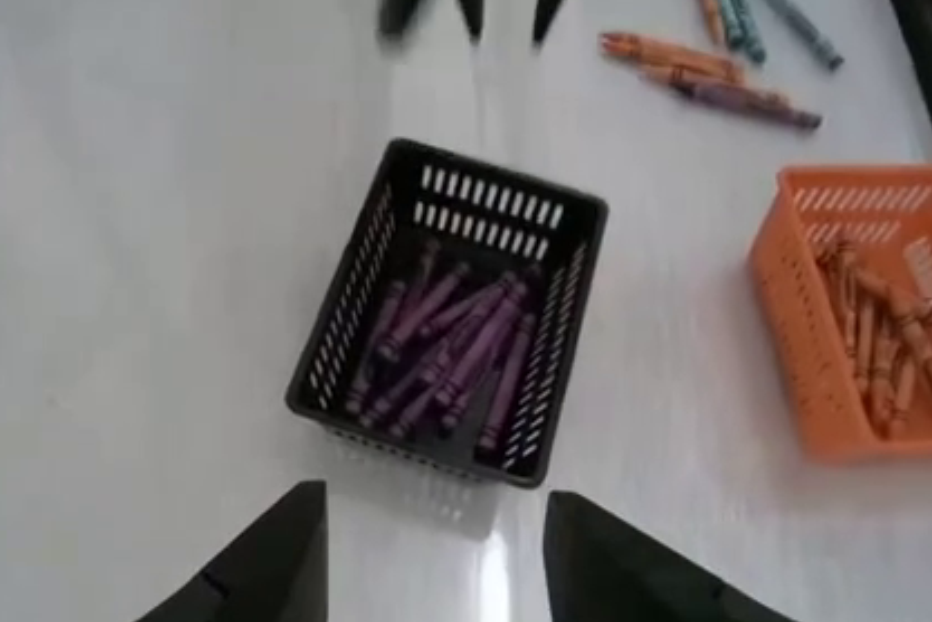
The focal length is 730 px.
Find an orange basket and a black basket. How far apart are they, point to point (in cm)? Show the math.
Orange basket: at (924, 218), depth: about 39.4 cm
Black basket: at (506, 220), depth: about 38.2 cm
Difference in the image plane: about 23.2 cm
Depth difference = 39.4 - 38.2 = 1.2 cm
Straight-line distance = sqrt(difference in the image plane^2 + depth difference^2) = sqrt(23.2^2 + 1.2^2) = 23.2 cm
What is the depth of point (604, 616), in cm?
8.2
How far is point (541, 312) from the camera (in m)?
0.386
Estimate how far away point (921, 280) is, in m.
0.399
